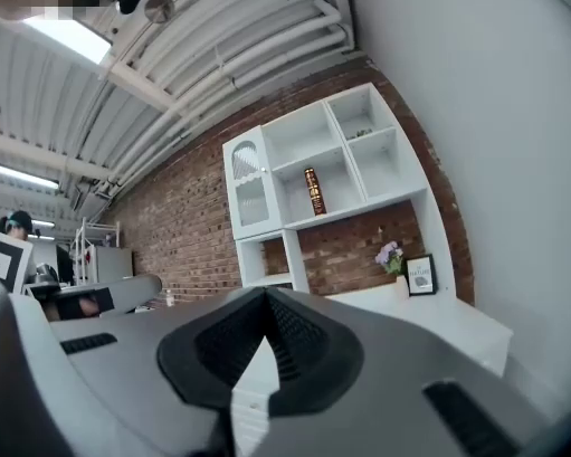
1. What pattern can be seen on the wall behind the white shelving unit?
Reddish-brown brickwork
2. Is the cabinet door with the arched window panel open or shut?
The cabinet door is shut.
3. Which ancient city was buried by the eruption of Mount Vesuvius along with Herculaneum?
Pompeii
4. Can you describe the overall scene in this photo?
This is an indoor space with a high, ribbed white ceiling, exposed pipes and bright light panels. A white shelving unit stands in front of the far wall, with a few small items on it, including flowers and a framed picture. Part of a dark gripper fills the foreground, and a person is partly visible at the left edge.
5. At what distance from the camera does the spot at (146,68) appear? Roughly is fine. Answer in a sentence.
The camera sees the spot at (146,68) at a depth of 33 in.
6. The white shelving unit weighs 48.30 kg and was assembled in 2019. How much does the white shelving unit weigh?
The white shelving unit weighs 48.30 kg.
7. i need the depth for the point at (313,190)
Roughly is fine. Answer in a sentence.
The depth of the point at (313,190) is 34 in.
